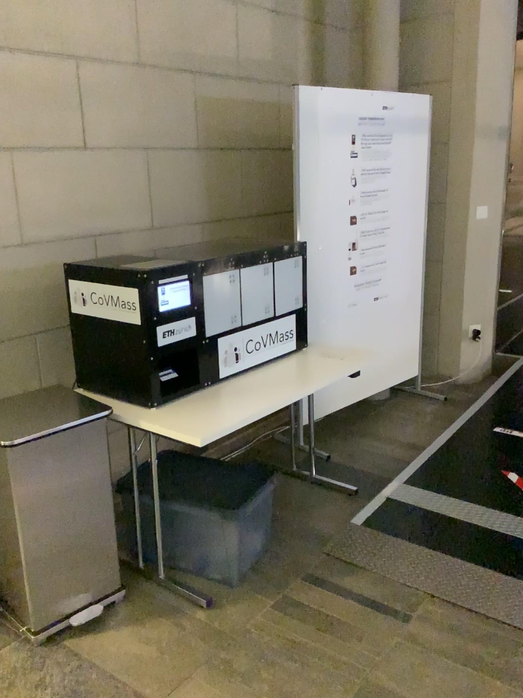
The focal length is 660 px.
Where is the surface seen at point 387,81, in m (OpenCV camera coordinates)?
(0.78, -1.64, 4.04)

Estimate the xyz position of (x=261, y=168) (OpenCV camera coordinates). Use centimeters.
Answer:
(0, -114, 415)

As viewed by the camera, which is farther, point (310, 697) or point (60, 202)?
point (60, 202)

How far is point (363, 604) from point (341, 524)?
21.8 inches

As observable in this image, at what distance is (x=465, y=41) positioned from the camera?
4131 mm

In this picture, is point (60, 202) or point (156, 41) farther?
point (156, 41)

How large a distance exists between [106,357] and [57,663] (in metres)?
1.07

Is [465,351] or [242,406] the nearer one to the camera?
[242,406]

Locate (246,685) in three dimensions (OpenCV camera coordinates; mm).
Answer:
(-49, 1039, 2035)

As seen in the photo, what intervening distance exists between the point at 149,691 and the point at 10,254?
1.79m

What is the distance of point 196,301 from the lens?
8.37ft

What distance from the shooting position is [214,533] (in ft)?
8.31

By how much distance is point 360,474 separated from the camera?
340cm

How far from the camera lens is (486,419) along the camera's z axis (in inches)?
154

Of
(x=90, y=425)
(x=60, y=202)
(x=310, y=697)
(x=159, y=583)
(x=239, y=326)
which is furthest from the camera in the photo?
(x=60, y=202)

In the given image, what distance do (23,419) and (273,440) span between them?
1.46m

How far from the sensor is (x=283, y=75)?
4.16m

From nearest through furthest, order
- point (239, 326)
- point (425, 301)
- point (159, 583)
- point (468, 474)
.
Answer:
point (159, 583) → point (239, 326) → point (468, 474) → point (425, 301)

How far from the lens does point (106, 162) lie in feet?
10.3

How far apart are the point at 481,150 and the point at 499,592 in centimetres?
296

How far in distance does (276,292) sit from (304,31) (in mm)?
2218

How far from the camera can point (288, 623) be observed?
2316 millimetres

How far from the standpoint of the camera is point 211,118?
12.1 ft
